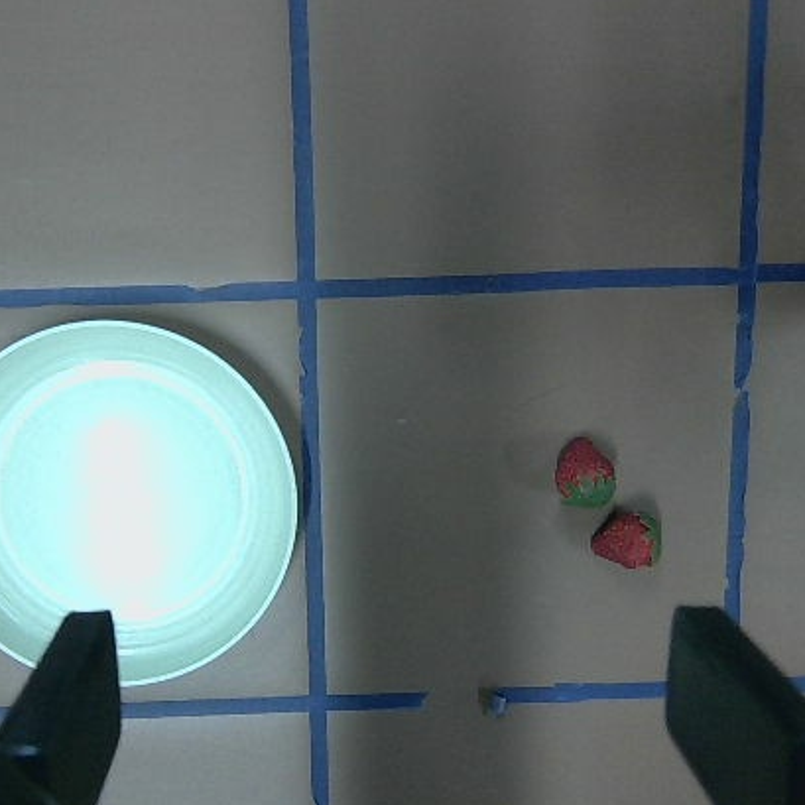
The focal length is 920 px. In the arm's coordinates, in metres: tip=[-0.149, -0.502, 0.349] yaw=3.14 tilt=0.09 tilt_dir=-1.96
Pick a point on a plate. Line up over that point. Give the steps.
Plate: pixel (109, 469)
Spot straight below the gripper: (339, 410)
Gap right in the image ~ -0.125 m
Gap up in the image ~ -0.029 m
Image right, in the arm's axes = (cos(yaw), sin(yaw)) = (cos(3.14), sin(3.14)) = (-1.000, 0.002)
Image up, in the arm's axes = (-sin(yaw), cos(yaw)) = (-0.002, -1.000)
Move = gap right * image right + gap up * image up = -0.125 * (-1.000, 0.002) + (-0.029) * (-0.002, -1.000) = (0.125, 0.029) m
Goal = tip + move = (-0.149, -0.502) + (0.125, 0.029) = (-0.024, -0.473) m
Length of the move = sqrt(0.125**2 + 0.029**2) = 0.128 m
Lined up already (within 0.02 m)? 0.128 >= 0.02, so no
